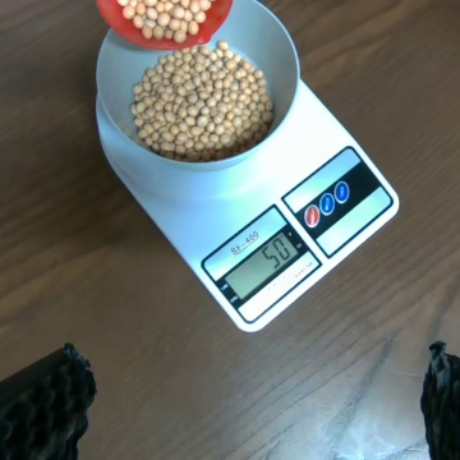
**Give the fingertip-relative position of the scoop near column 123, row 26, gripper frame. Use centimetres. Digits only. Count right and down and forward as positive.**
[-7.5, -7.3, +18.0]

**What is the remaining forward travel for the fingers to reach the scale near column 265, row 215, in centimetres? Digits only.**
19.8

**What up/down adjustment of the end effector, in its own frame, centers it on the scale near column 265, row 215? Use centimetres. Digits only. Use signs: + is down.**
+4.8

